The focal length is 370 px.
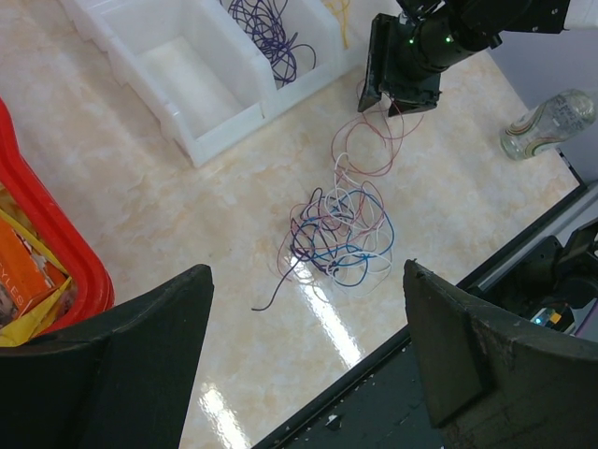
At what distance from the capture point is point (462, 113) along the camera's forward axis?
1.960 ft

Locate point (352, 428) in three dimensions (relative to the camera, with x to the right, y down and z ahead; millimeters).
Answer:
(54, 226, 402)

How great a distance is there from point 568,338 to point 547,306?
52.0cm

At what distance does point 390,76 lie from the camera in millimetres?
430

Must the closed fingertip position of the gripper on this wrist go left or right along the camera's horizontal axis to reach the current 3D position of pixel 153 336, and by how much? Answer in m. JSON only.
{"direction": "left", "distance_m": 0.040}

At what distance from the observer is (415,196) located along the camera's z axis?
1.708 ft

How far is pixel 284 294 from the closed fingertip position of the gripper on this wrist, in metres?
0.284

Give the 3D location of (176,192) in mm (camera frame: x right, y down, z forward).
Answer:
(-147, -38, 421)

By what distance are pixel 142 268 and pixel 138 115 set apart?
18.4 cm

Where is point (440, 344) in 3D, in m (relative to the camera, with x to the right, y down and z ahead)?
(0.040, 0.035, 0.106)

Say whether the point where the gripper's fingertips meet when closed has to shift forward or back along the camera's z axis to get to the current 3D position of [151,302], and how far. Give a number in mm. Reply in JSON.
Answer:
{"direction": "back", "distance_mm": 48}

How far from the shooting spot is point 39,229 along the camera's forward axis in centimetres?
15.7

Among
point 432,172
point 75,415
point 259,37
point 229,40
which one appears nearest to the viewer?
point 75,415

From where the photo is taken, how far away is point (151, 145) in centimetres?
42.7

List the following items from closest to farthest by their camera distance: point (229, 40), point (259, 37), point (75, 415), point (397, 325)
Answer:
point (75, 415) < point (229, 40) < point (397, 325) < point (259, 37)

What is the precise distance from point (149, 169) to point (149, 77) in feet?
0.337

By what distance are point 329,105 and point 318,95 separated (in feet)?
0.068

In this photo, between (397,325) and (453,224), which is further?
(453,224)

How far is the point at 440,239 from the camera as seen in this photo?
0.514 m

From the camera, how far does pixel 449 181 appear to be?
548 millimetres

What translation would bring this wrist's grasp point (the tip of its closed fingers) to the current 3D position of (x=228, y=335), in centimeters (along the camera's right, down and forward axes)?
(-8.3, 10.0, 24.6)

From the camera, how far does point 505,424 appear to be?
0.072 metres

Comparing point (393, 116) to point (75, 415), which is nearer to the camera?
point (75, 415)

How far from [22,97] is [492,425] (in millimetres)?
510

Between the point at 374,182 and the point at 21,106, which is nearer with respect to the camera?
the point at 21,106

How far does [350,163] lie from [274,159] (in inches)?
4.26

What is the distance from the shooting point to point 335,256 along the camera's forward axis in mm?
458
